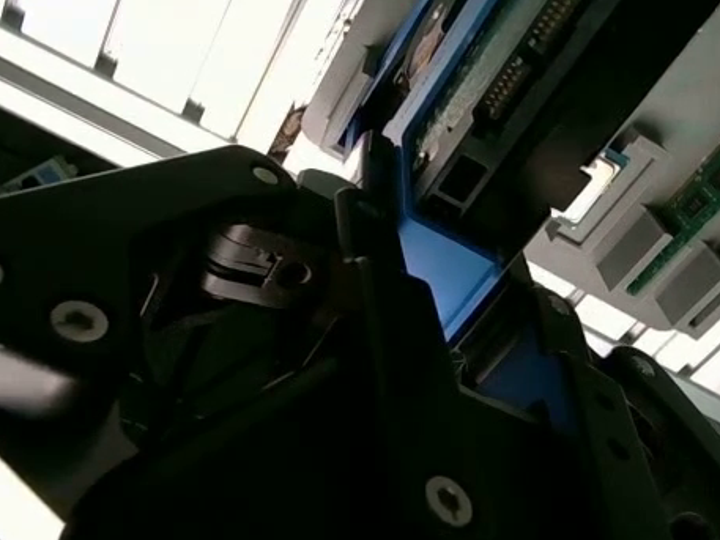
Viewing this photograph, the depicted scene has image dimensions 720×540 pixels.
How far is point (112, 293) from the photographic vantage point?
0.240 ft

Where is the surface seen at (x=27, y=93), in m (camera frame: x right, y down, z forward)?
(-0.143, -0.076, 0.265)

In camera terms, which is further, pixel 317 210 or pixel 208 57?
pixel 208 57

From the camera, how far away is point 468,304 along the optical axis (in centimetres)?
12.9

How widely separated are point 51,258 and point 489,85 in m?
0.073

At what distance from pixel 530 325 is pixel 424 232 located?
1.05 inches

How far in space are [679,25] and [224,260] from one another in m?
0.080

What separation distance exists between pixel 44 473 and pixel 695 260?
0.283 m

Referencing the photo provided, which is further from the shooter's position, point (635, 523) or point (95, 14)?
point (95, 14)

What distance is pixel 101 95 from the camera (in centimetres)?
26.5

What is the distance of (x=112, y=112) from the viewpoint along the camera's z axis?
0.270 meters

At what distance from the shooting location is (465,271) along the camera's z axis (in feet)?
0.412

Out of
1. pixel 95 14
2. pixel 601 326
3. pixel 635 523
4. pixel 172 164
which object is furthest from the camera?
pixel 601 326

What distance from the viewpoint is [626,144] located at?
248mm

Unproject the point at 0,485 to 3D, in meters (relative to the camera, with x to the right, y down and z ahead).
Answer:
(-0.036, 0.022, 0.064)

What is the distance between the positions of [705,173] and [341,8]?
0.540 feet

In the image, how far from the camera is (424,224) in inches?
4.77

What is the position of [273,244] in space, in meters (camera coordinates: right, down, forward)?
(-0.015, -0.004, 0.106)

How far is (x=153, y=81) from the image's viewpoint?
0.859 feet

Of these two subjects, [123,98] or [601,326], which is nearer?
[123,98]

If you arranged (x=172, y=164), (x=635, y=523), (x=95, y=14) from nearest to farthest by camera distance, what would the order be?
(x=635, y=523) < (x=172, y=164) < (x=95, y=14)

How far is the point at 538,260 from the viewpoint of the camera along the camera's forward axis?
28.4 centimetres
